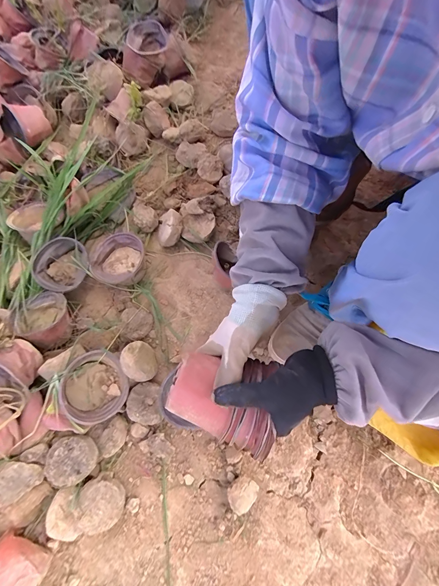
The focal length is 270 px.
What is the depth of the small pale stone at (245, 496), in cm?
43.2
